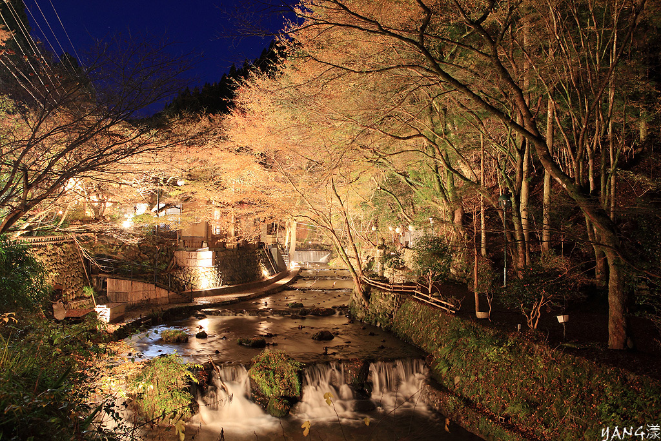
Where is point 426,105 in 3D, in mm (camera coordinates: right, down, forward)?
(3453, -4139, 13852)

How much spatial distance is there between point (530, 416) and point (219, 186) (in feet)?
60.7

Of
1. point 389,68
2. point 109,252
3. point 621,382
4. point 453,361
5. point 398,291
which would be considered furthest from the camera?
point 109,252

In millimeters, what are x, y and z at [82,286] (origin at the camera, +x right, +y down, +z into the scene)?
(-8982, 2383, 13914)

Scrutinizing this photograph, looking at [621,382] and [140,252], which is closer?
[621,382]

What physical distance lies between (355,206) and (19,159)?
1995cm

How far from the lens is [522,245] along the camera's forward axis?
37.9 feet

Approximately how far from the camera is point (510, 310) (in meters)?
10.7

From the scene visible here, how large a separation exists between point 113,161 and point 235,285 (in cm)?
1554

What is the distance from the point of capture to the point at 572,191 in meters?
6.35

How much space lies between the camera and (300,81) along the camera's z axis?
14656 millimetres

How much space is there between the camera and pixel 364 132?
13.2 metres

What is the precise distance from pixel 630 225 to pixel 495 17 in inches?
265

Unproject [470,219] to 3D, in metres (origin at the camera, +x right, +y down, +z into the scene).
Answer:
(7.39, -0.07, 20.33)

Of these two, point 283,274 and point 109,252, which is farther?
point 283,274

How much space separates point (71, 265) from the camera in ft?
45.1

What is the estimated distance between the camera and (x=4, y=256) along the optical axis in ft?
28.9

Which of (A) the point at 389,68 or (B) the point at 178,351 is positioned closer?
(A) the point at 389,68

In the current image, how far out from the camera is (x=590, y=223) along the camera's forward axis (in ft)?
24.4

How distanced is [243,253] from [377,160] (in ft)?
40.8

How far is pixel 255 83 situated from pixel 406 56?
12961 mm

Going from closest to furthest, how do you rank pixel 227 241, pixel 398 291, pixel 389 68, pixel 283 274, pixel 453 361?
1. pixel 389 68
2. pixel 453 361
3. pixel 398 291
4. pixel 227 241
5. pixel 283 274

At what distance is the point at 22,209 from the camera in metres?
6.40
